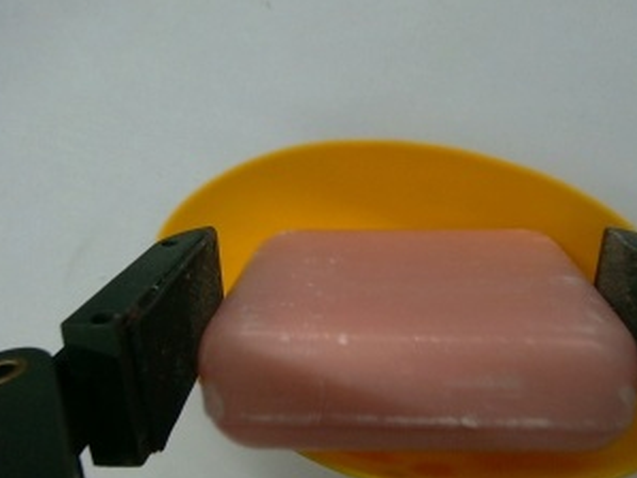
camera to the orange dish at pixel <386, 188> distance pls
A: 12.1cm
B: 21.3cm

A

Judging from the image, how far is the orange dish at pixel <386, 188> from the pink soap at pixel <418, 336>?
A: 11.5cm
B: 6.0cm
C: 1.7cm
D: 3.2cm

B

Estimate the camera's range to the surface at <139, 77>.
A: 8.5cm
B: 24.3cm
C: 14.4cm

B

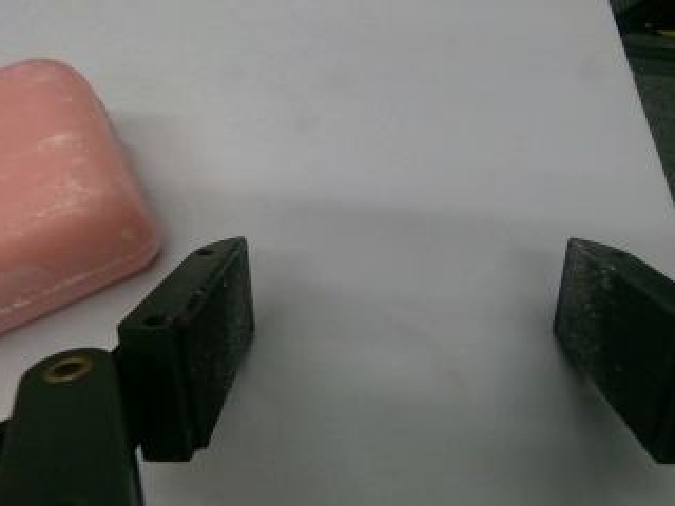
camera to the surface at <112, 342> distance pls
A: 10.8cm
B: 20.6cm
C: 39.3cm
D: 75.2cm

A

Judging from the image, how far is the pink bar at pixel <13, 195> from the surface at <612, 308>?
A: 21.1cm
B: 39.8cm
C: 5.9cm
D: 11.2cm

D

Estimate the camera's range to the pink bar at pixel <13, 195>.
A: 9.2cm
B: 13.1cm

A

